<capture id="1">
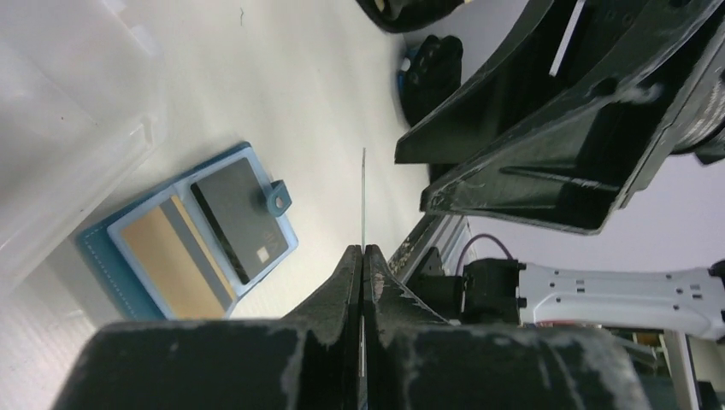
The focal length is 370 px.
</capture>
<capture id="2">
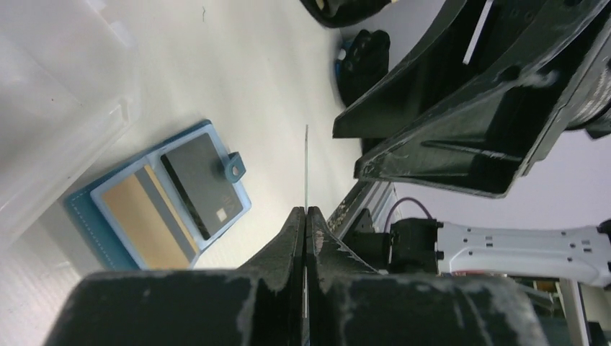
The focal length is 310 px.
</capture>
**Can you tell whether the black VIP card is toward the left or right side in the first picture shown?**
left

